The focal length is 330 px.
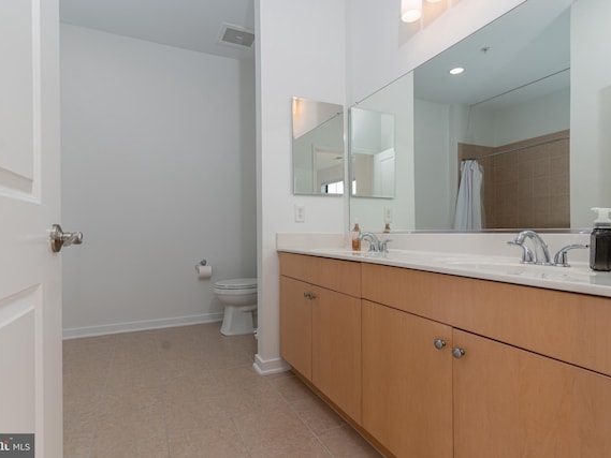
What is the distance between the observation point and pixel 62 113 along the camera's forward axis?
2.73 meters

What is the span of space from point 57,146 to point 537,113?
5.17 ft

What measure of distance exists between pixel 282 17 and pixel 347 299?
1.86m

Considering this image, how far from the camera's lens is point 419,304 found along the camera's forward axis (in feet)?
3.45

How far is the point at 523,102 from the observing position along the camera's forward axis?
1323 mm

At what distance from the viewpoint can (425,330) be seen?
3.36 feet

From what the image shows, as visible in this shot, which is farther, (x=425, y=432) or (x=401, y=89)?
(x=401, y=89)

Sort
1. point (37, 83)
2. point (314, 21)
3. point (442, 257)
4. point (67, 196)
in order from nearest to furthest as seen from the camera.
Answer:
point (37, 83) < point (442, 257) < point (314, 21) < point (67, 196)

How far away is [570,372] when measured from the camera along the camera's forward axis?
0.67 metres

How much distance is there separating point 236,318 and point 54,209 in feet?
7.57

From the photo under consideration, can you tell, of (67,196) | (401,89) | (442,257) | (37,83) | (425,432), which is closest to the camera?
(37,83)

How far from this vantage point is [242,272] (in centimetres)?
340

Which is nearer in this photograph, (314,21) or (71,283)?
(314,21)

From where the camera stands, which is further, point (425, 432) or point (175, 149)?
point (175, 149)

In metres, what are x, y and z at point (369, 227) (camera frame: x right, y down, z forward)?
(0.41, -0.01, 2.12)

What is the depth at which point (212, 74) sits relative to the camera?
3.28m

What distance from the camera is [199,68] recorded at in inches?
127

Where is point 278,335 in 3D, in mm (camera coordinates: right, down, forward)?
(-175, 692, 2146)

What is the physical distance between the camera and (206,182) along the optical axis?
325 cm

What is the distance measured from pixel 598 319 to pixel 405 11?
1.78 meters

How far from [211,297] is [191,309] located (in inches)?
8.1

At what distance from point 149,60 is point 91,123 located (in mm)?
794

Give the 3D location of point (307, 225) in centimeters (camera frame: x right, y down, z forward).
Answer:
(1, -2, 222)
